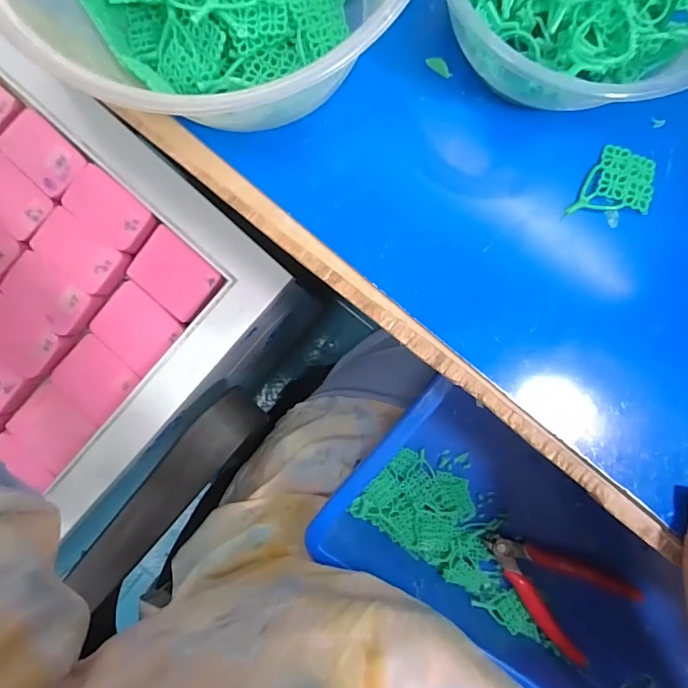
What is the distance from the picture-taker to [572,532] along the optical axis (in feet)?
1.176

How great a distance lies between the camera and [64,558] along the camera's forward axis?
38.8 cm

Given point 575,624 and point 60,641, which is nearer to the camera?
point 60,641

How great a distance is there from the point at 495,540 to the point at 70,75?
0.397 m

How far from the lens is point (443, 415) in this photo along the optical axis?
0.371 metres

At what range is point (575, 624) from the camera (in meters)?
0.390

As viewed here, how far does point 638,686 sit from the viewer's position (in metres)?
0.372

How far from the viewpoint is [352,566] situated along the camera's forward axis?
1.120ft

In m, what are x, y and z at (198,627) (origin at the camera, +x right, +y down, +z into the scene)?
(-0.074, 0.144, 0.237)

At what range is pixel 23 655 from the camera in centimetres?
18.8

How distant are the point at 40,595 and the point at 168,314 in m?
0.241

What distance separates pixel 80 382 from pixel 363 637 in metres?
0.319

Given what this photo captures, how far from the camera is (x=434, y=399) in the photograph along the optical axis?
0.972 ft

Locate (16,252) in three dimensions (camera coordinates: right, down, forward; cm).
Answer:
(-28.3, -7.9, 40.3)

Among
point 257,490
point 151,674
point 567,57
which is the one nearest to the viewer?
point 567,57

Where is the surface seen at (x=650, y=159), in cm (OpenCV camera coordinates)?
(14.6, -8.8, 22.2)

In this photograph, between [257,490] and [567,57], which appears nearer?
[567,57]

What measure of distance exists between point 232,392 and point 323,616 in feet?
0.732

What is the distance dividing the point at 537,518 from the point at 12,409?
1.500 ft

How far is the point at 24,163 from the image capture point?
1.314ft

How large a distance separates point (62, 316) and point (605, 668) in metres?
0.544

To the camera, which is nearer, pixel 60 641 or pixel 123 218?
pixel 60 641

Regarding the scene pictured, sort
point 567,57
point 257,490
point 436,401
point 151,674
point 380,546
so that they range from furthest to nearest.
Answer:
point 257,490 → point 380,546 → point 436,401 → point 151,674 → point 567,57
